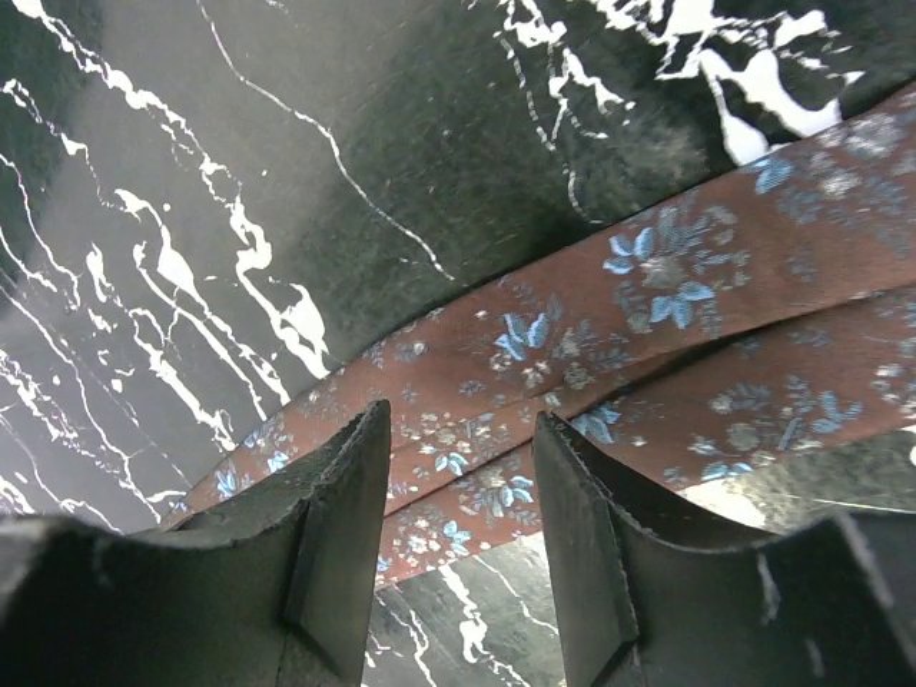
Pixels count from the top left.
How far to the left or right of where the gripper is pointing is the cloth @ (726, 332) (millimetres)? Right 59 mm.
